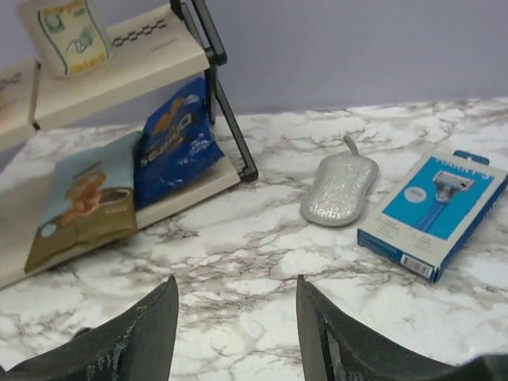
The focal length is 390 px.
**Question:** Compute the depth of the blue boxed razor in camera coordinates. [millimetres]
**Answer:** 507 millimetres, roughly.

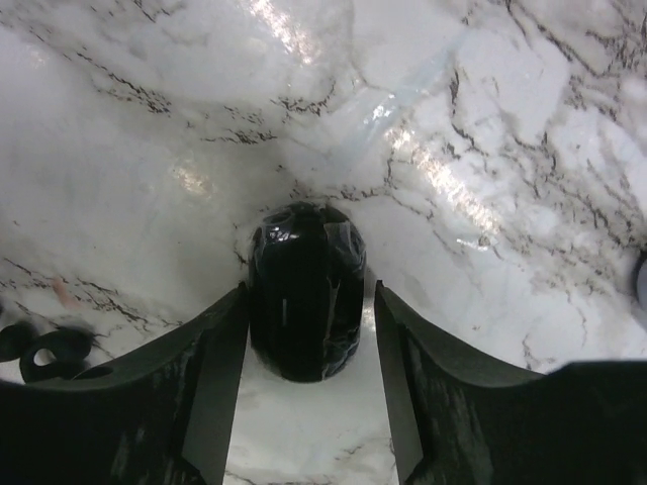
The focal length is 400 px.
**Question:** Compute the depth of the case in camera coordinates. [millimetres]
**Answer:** 130 millimetres, roughly.

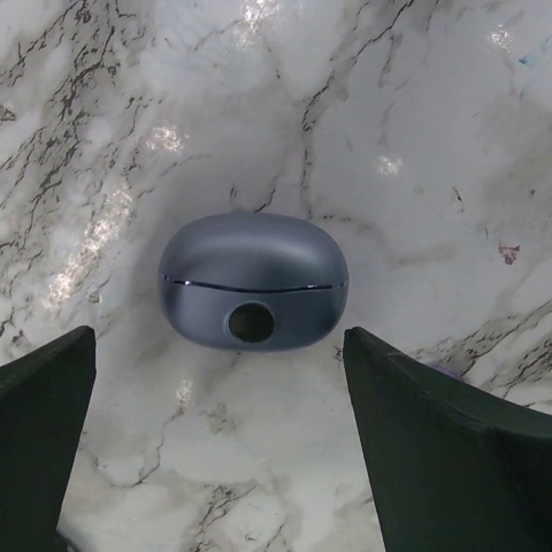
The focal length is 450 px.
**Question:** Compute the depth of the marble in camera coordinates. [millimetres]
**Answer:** 151 millimetres, roughly.

